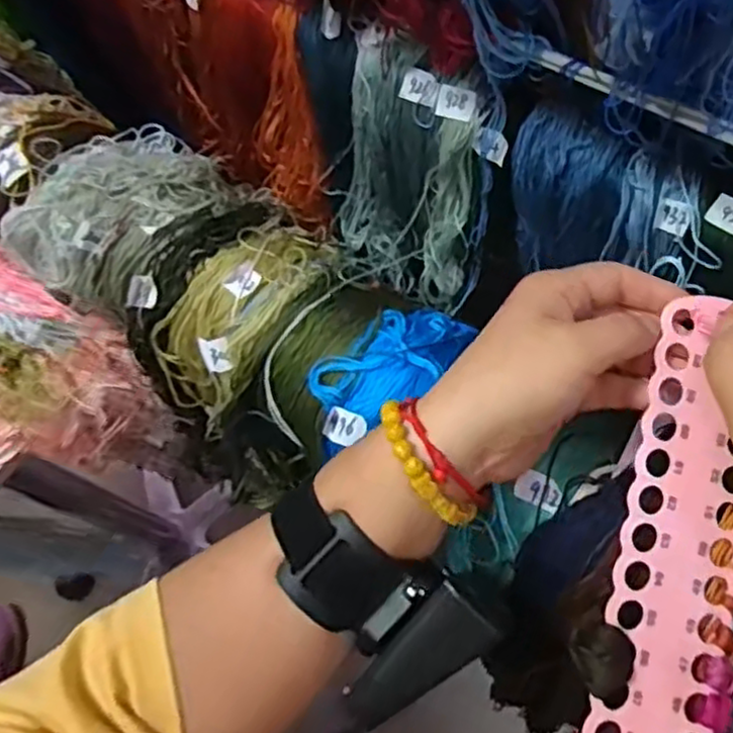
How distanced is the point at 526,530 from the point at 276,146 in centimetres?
35.1

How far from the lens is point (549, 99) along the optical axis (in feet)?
1.20

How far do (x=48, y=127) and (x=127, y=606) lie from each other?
33.3cm

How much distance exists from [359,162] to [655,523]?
12.68 inches

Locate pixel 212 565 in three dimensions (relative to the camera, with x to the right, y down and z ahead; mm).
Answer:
(-55, 75, 310)

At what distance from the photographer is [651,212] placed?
1.155 feet

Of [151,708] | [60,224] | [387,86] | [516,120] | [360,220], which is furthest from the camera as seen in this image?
[360,220]

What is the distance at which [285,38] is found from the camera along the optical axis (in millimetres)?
466

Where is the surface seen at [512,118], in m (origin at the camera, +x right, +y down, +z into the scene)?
(0.085, -0.144, 0.380)

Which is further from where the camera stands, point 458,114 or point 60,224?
point 60,224

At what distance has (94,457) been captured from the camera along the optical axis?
555mm

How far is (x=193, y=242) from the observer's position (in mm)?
438

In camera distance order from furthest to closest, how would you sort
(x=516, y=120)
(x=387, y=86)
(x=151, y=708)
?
(x=387, y=86), (x=516, y=120), (x=151, y=708)

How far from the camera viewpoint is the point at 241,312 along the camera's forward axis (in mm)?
417

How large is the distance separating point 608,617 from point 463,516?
7.4 centimetres

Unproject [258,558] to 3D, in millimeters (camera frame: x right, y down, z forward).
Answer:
(-37, 72, 301)

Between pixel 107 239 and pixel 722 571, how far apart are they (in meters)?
0.39

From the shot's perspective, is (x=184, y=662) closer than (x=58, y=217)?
Yes

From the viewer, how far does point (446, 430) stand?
278 millimetres

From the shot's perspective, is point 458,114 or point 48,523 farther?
point 48,523

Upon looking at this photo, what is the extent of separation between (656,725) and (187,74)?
53.3 cm

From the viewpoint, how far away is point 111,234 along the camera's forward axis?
18.08 inches

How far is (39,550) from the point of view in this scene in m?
0.58
